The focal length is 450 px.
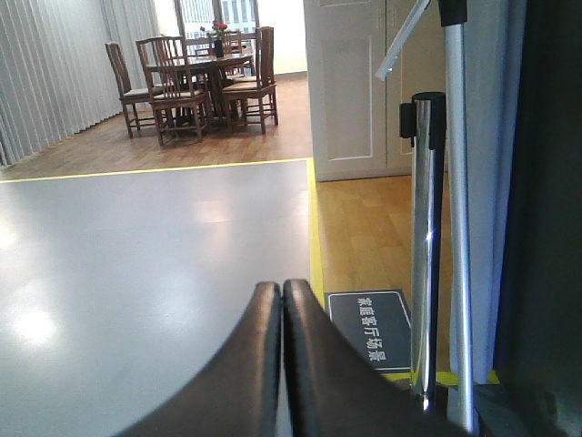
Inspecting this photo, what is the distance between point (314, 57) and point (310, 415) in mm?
2719

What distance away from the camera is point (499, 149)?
1.075 meters

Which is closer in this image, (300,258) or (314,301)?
(314,301)

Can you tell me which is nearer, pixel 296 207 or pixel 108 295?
pixel 108 295

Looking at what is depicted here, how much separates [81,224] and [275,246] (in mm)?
1347

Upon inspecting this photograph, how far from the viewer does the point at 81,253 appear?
2189mm

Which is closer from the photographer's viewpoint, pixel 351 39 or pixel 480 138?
pixel 480 138

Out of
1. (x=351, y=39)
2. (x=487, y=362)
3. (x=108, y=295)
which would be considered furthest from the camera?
(x=351, y=39)

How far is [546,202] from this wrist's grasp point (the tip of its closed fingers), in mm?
1041

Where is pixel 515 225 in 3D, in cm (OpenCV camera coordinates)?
(58.8, 6.8, 112.4)

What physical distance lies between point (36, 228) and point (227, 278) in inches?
54.74

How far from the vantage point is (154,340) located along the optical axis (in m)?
1.587

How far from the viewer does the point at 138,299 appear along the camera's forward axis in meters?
1.785

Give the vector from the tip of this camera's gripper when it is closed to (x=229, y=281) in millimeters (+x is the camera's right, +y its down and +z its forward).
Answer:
(-224, 349, 1907)

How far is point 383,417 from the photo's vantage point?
0.060 m

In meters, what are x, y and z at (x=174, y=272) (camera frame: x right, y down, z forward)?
(-0.471, 0.335, 2.017)

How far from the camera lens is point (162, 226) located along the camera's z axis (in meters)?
2.533

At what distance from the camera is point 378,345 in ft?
5.004

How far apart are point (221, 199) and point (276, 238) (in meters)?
0.734

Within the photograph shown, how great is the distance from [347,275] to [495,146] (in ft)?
3.274

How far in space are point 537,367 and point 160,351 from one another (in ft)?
3.745

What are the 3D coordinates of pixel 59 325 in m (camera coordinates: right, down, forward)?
(-0.790, 0.459, 1.629)

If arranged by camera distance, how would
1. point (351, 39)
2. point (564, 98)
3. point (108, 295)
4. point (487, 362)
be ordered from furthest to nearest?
1. point (351, 39)
2. point (108, 295)
3. point (487, 362)
4. point (564, 98)

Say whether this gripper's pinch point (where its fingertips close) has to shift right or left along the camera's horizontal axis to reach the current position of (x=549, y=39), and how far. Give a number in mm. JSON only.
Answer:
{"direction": "right", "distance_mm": 540}

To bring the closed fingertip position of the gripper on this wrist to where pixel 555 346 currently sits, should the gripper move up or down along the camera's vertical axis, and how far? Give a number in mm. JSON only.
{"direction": "down", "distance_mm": 307}

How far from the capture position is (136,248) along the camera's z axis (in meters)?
2.204

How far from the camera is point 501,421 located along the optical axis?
4.033 ft
